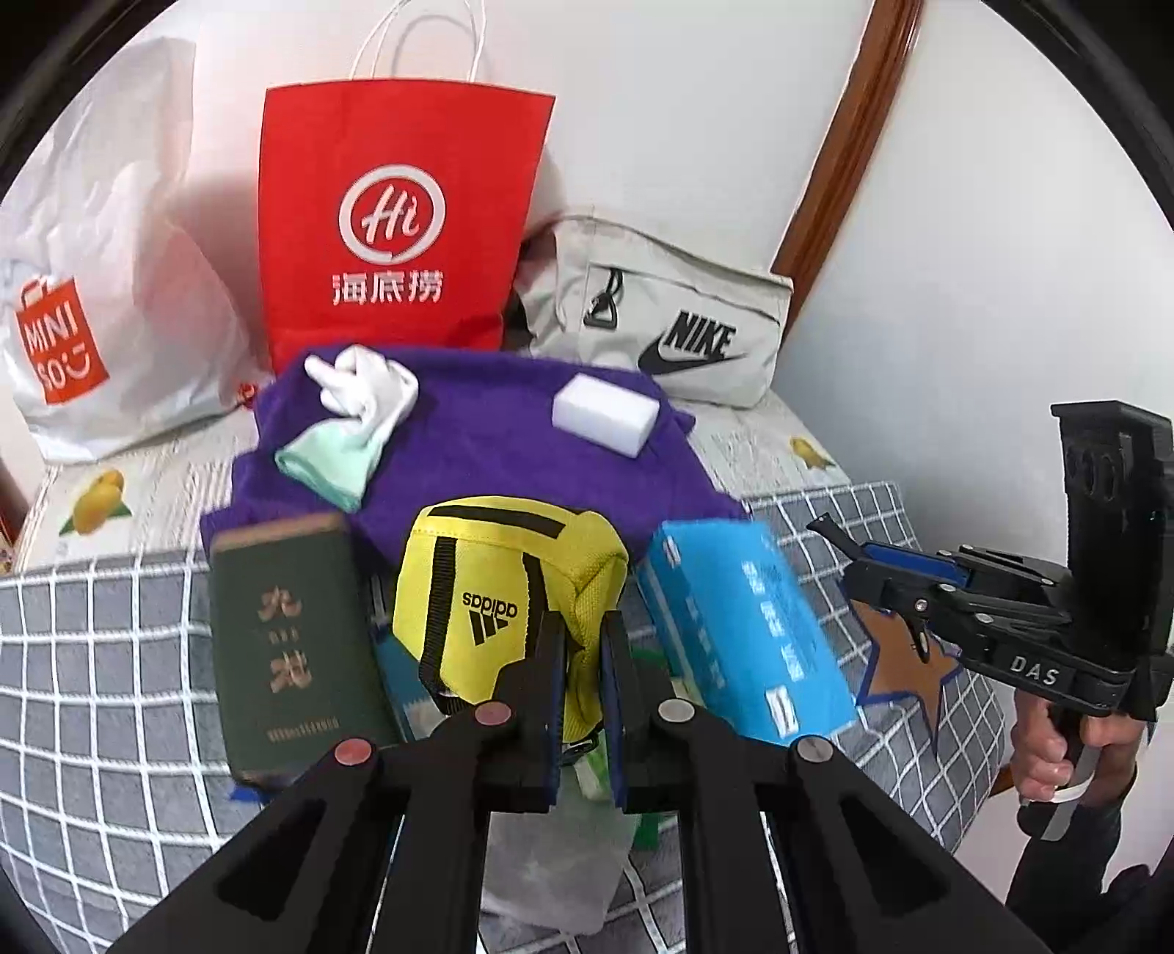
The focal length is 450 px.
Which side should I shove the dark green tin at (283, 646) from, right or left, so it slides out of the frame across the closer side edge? right
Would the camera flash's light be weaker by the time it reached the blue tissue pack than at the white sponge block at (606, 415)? no
